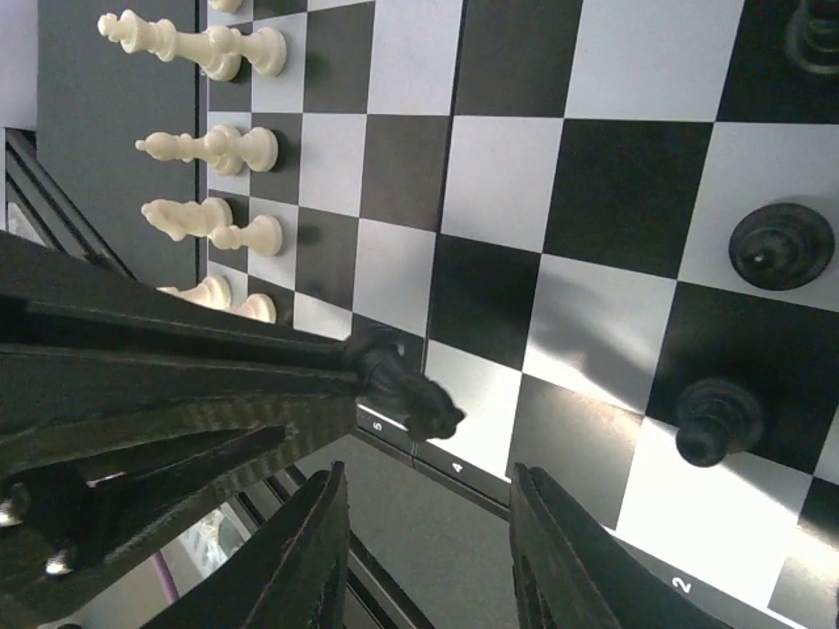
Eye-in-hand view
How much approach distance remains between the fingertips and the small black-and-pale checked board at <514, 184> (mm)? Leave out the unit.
59

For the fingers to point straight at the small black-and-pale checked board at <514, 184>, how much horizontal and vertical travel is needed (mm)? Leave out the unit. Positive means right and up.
[21, 45]

